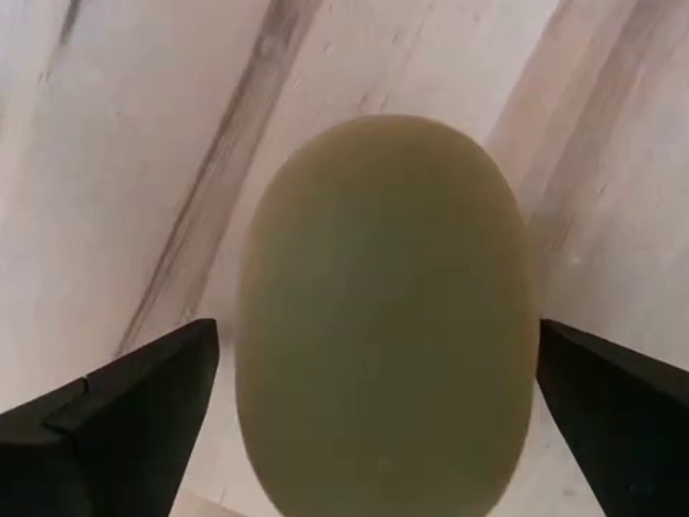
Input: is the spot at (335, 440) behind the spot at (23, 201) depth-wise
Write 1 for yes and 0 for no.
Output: 0
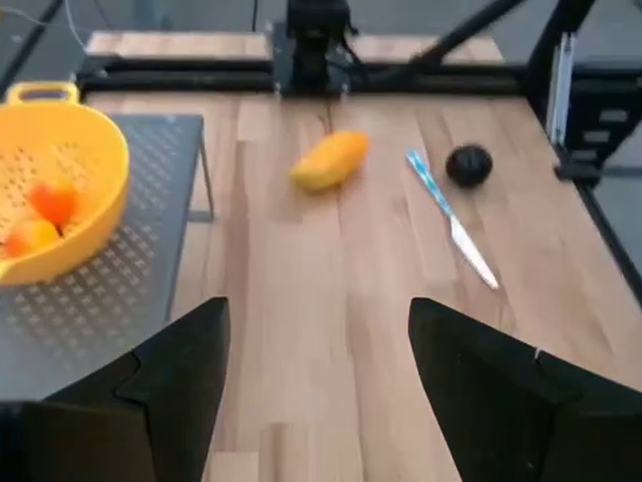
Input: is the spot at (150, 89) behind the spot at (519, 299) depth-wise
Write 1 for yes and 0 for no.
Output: 1
